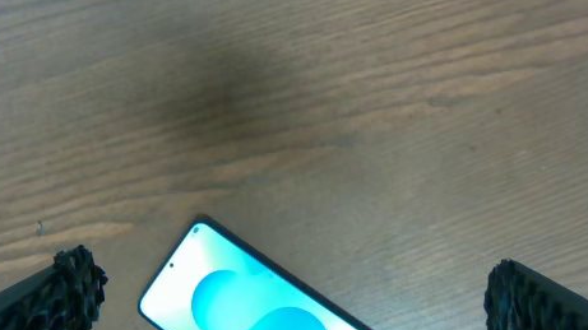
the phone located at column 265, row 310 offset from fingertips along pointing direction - 12.5 centimetres.
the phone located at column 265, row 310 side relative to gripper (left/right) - Left.
